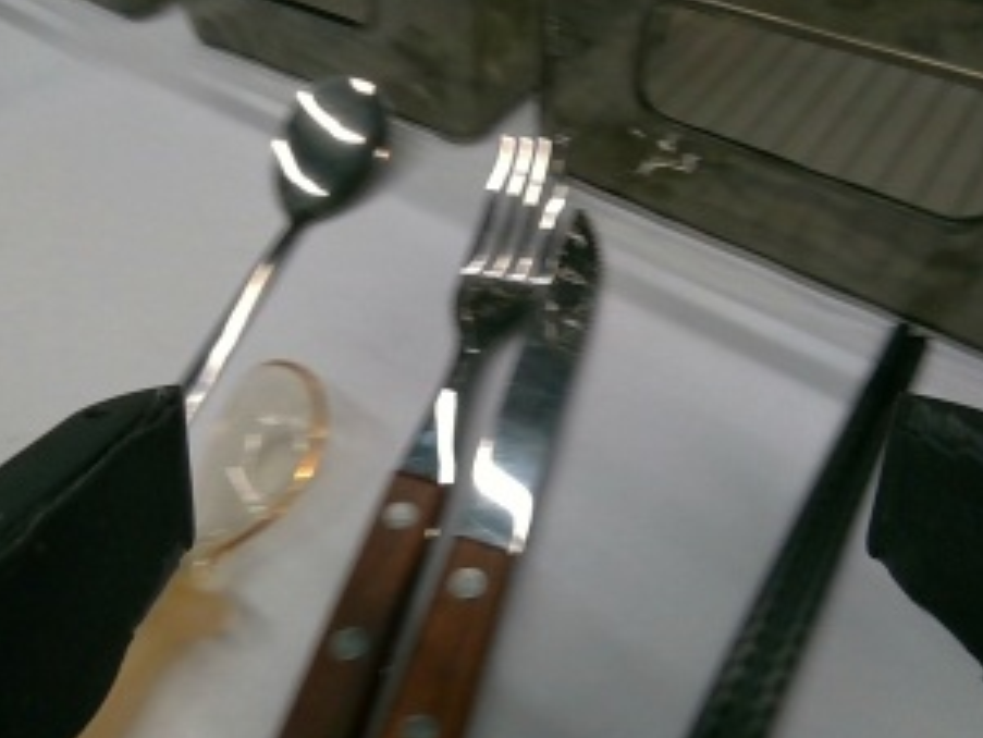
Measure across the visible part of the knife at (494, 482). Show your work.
Actual size ≈ 1.5 cm
Edge pixels: (469, 474), (537, 496)
Size in the image = √((537 − 469)² + (496 − 474)²) = 71 px
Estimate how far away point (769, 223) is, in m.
0.18
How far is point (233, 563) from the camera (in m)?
0.15
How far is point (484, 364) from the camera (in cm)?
17.6
